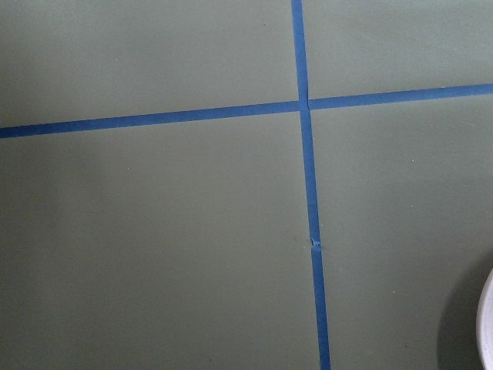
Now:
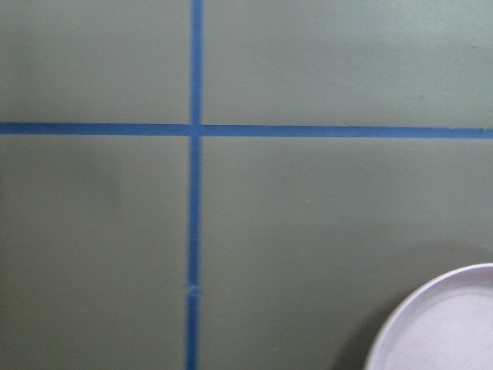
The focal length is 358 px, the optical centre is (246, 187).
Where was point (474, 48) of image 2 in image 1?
out of view
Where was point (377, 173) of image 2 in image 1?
[477, 127]
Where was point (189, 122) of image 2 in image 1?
[299, 98]
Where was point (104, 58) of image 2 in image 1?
[220, 50]
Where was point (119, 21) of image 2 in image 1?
[230, 14]
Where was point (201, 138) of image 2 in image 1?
[311, 112]
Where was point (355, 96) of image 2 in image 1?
[451, 57]
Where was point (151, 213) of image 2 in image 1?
[273, 182]
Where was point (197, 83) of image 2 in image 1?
[303, 62]
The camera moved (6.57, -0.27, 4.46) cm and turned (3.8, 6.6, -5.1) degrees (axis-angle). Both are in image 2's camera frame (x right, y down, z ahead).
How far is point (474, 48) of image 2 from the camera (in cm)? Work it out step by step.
Match in image 1: out of view, so can't triangulate
Depth by eye ~ 33.7 cm
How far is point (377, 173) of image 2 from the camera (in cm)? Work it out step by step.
Match in image 1: (477, 127)
Lens distortion: small
Without the rotation = (477, 127) rotated by (-3.8, -6.6, 5.1) degrees = (424, 172)
Parallax in x = 424 - 377 = 47 px
Pixels from centre = 424 - 246 = 178 px
Depth = (focal length * move right - pixels from centre * move ahead) / parallax = (358 * 6.57 - 178 * 4.46) / 47 = (2352.06 - 793.88) / 47 = 1558.18 / 47 = 33.2 cm
